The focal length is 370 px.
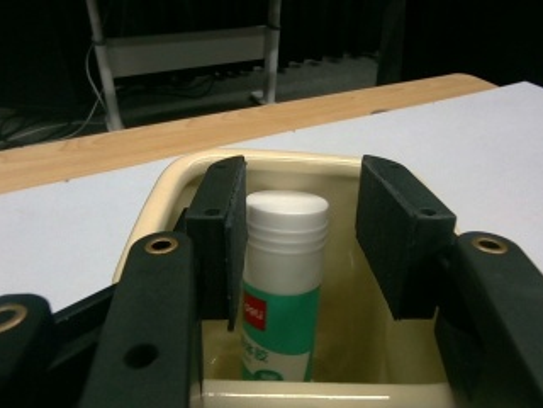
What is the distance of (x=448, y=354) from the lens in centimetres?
6.7

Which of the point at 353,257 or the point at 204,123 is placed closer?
the point at 353,257

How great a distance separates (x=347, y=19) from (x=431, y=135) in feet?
7.724

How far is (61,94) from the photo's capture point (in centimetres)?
152.2

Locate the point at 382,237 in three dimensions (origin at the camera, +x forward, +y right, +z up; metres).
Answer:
(0.087, 0.026, -0.008)

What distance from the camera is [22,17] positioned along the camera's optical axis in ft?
4.395

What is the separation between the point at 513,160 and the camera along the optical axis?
0.344 meters

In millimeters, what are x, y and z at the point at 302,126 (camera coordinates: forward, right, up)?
(407, 35, 85)

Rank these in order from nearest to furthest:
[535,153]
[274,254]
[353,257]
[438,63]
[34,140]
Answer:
[274,254]
[353,257]
[535,153]
[438,63]
[34,140]

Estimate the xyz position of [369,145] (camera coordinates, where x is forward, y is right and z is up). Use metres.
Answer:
(0.347, 0.092, 0.055)

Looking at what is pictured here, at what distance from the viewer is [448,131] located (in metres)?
0.383

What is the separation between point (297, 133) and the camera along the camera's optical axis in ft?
1.171

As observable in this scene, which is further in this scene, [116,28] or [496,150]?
[116,28]

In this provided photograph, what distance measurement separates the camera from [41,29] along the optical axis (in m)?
1.360

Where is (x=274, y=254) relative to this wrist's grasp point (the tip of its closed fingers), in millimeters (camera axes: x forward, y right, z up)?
(-22, -11, -6)

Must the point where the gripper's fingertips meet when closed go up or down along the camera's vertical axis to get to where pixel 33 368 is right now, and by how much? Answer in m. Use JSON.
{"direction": "down", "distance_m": 0.017}

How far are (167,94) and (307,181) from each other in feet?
6.819

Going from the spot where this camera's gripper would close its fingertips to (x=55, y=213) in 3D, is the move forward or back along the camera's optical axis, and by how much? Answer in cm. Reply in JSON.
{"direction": "forward", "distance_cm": 13.2}

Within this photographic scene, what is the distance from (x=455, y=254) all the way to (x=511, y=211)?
0.840 ft

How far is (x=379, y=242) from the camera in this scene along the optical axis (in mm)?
89

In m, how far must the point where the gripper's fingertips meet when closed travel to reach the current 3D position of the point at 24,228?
0.205

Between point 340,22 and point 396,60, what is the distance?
1.163m

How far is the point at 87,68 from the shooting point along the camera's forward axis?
1556 mm

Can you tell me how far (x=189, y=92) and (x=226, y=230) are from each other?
6.947 ft

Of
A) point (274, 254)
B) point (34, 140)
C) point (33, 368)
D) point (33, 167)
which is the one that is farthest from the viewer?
point (34, 140)

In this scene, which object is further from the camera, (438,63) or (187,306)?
(438,63)

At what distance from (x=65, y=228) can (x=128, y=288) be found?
20.3 centimetres
